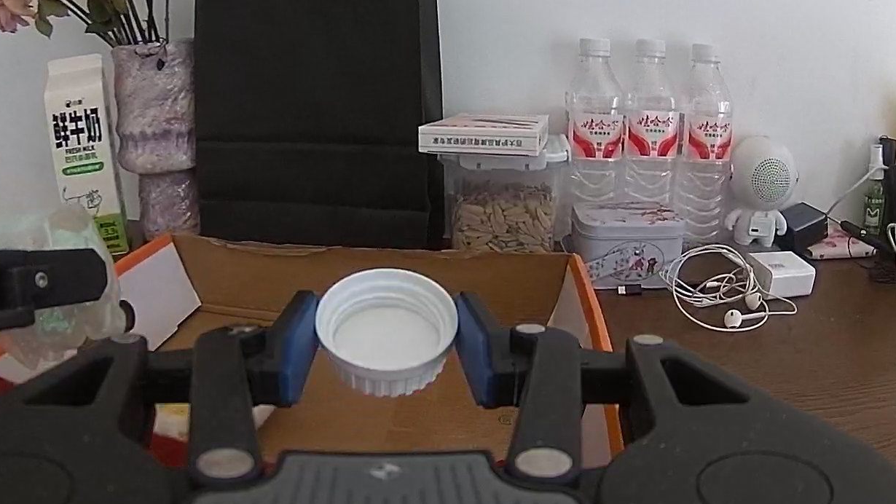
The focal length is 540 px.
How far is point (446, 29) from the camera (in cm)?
58.2
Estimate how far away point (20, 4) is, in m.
0.480
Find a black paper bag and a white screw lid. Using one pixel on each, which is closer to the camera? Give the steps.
Black paper bag: at (314, 88), depth ≈ 52.1 cm
White screw lid: at (387, 332), depth ≈ 12.8 cm
Compare the depths: 12.8 < 52.1
Answer: white screw lid
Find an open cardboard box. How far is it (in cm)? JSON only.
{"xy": [234, 282], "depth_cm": 43.2}
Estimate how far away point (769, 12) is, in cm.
48.6
